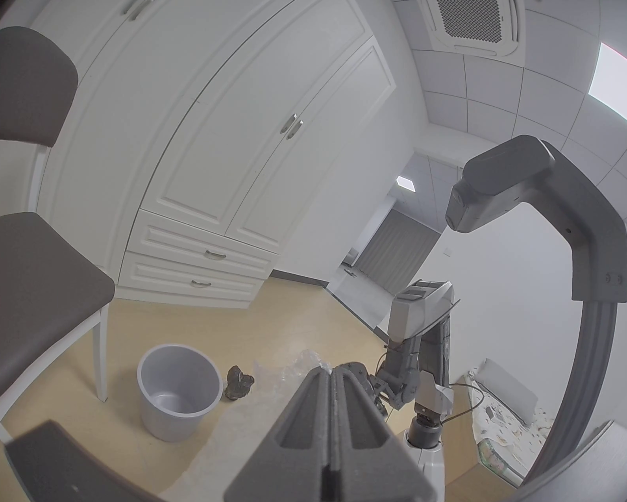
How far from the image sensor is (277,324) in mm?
1356

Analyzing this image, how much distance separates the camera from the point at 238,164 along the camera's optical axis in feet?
2.674

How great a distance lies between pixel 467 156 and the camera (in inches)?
79.18

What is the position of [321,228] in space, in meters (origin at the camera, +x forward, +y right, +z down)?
(2.183, 0.083, -0.245)

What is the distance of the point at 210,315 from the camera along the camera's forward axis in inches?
40.90

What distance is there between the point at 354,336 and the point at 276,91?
78.04 inches

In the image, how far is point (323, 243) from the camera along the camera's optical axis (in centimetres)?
234.6

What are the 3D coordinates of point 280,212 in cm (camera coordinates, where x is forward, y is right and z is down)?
(108.9, -17.8, -21.0)

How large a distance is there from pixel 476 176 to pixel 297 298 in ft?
6.399

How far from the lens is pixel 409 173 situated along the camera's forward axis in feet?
13.606

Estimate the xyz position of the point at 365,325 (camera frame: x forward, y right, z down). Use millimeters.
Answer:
(2322, 620, 900)

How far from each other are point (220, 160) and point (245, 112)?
0.216 metres

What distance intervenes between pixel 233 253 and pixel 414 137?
2684 mm

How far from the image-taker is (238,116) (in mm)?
701

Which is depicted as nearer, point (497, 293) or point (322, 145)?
point (322, 145)

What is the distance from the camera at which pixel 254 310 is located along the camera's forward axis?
4.427 ft

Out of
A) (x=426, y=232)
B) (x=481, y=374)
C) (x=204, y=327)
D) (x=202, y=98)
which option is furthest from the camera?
(x=426, y=232)

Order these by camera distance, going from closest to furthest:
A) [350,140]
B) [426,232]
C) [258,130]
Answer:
[258,130] → [350,140] → [426,232]

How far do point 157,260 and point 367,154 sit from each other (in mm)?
2039

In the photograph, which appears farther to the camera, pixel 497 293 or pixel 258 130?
pixel 497 293

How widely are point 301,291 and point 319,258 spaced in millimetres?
469

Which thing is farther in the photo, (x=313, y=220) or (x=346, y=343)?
(x=313, y=220)

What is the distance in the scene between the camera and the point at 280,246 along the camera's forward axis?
121.7 centimetres
